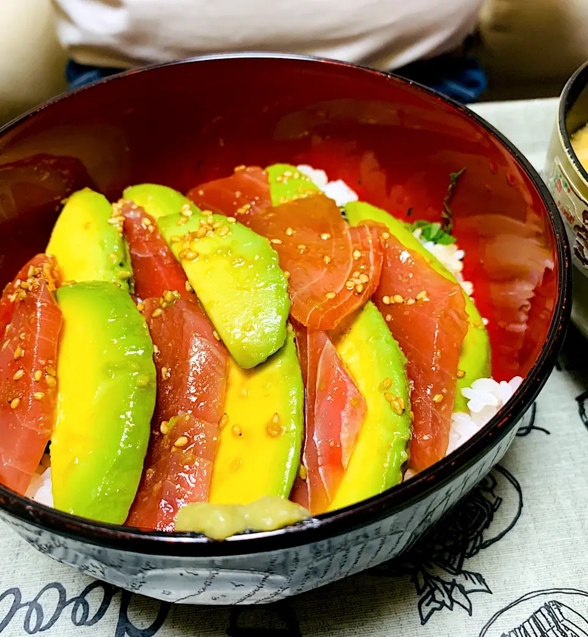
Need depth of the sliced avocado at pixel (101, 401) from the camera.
252 mm
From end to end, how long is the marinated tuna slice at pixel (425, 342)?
71 mm
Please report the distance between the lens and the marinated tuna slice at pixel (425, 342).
278 mm
